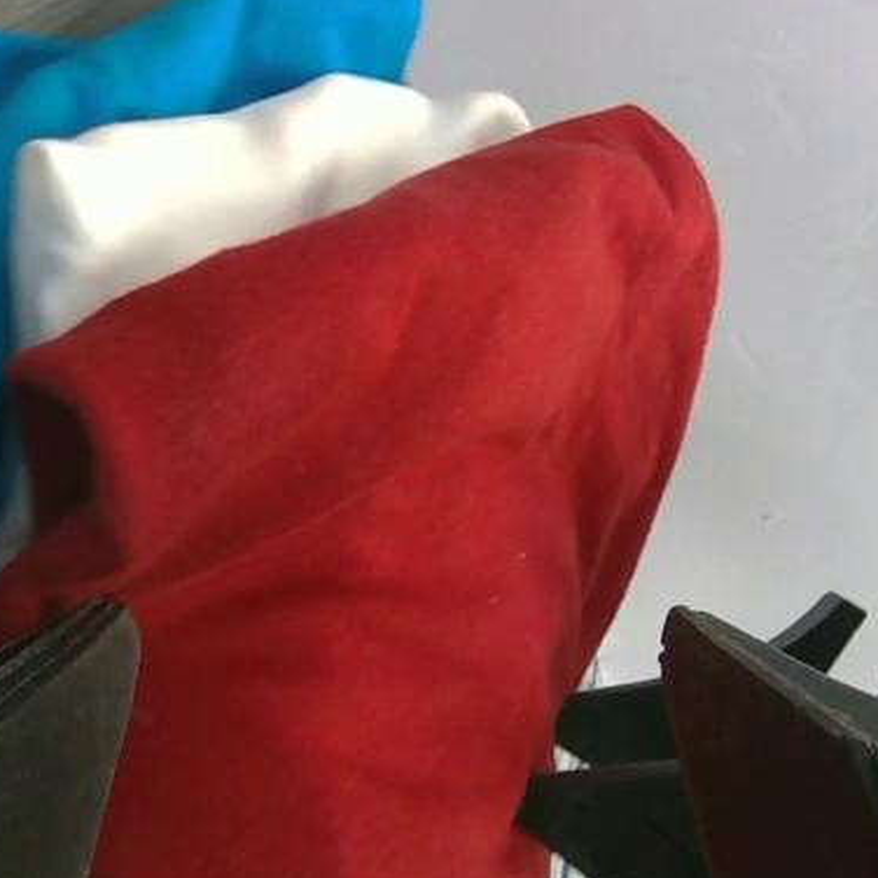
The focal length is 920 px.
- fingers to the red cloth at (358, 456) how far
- 2.9 cm
